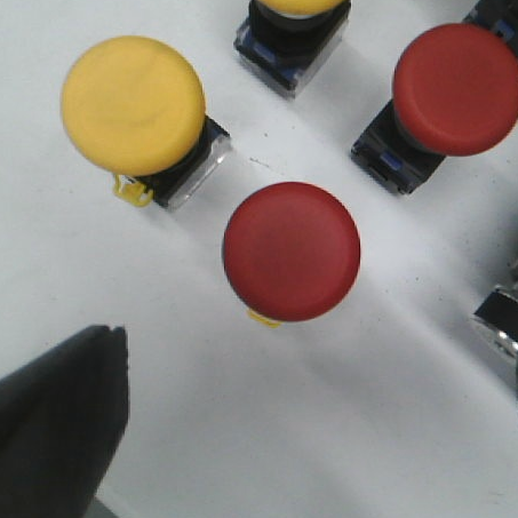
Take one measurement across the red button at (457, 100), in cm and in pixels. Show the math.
True size ≈ 3.8 cm
Endpoints: (457, 24), (457, 154)
Size in pixels = 154 − 24 = 130 px
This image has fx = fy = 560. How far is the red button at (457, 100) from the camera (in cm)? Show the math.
Depth = focal length × true size ÷ size in pixels = 560 × 3.8 ÷ 130 = 16.4 cm
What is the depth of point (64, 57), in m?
0.224
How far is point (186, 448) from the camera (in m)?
0.217
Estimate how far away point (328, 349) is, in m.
0.225
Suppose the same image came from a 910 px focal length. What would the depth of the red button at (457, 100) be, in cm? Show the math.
Depth = focal length × true size ÷ size in pixels = 910 × 3.8 ÷ 130 = 26.6 cm
